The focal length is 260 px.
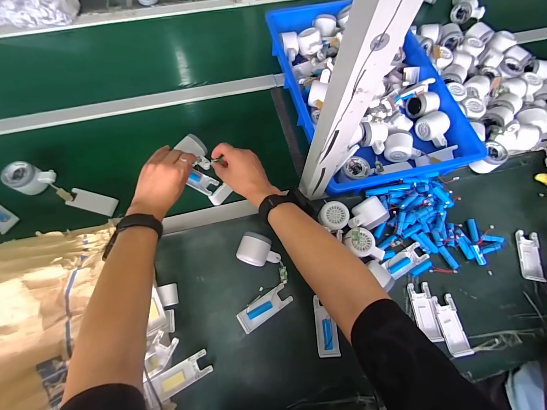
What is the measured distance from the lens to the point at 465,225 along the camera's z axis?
22.89 inches

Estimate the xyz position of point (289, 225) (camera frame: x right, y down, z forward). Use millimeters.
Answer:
(25, 33, 421)

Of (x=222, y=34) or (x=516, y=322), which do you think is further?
(x=222, y=34)

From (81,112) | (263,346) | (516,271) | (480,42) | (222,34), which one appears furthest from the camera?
(222,34)

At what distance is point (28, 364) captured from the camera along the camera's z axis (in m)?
0.38

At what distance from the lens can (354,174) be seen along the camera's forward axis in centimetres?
56.1

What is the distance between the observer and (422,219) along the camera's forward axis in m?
0.56

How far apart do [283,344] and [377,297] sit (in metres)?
0.24

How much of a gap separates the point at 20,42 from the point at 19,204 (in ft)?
1.95

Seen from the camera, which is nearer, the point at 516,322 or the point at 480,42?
the point at 516,322

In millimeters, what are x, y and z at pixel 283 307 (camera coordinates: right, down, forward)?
(20, 198, 504)

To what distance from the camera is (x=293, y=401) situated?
18.16 inches

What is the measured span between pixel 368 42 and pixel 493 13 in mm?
1272

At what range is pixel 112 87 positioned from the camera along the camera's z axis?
913mm

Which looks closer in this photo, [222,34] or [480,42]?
[480,42]

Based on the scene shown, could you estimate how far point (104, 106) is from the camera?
669mm

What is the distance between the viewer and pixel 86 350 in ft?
0.94

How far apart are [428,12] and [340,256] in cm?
103.9

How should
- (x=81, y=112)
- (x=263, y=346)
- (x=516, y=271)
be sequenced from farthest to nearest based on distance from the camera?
1. (x=81, y=112)
2. (x=516, y=271)
3. (x=263, y=346)

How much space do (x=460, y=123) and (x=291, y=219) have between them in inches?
19.79

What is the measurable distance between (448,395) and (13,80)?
1375 millimetres

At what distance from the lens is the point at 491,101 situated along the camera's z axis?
27.37 inches

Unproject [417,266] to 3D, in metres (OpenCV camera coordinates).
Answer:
(0.301, 0.128, 0.544)
